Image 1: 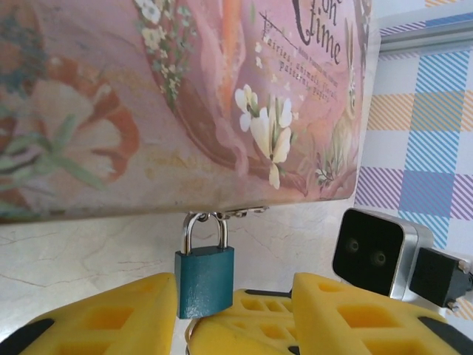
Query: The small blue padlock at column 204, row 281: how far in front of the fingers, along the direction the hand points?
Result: 0.5 in
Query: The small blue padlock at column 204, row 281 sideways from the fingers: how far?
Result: left 0.4 in
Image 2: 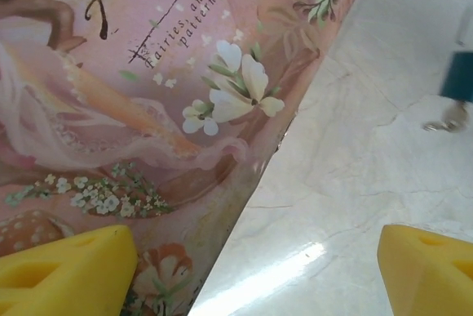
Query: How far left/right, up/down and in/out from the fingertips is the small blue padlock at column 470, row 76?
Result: right 4.1 in / up 1.0 in / forward 3.1 in
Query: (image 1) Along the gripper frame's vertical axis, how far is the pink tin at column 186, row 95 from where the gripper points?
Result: up 2.4 in
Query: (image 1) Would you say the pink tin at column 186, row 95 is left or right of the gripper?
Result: left
